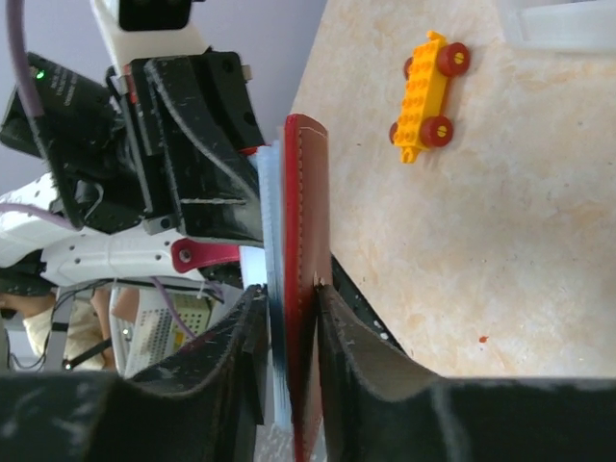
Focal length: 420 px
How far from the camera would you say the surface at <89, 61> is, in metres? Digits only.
0.646
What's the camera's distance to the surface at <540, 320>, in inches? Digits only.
10.8
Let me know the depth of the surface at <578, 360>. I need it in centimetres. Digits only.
24.8
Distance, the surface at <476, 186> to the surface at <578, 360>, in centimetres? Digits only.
14.8
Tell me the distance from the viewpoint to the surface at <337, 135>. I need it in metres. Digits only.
0.565
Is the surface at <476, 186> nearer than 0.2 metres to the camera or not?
No.
